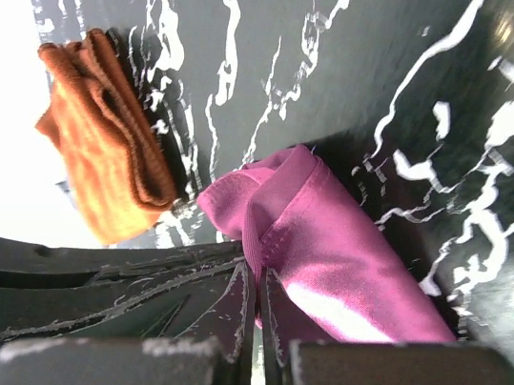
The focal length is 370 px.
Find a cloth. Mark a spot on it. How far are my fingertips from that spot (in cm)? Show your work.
Where the fingertips would meet: at (258, 271), depth ~ 14.9 cm
Cloth: at (94, 123), depth ~ 25.7 cm
Forward = object depth - fingertip depth = 25.7 - 14.9 = 10.8 cm
Right of the fingertips ~ -11.5 cm
Down from the fingertips ~ -8.9 cm
Total distance = sqrt(forward**2 + right**2 + down**2) = sqrt(10.8**2 + (-11.5)**2 + (-8.9)**2) = 18.1 cm
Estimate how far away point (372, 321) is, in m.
0.16
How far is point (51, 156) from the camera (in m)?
0.53
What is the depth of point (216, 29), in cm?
18.6
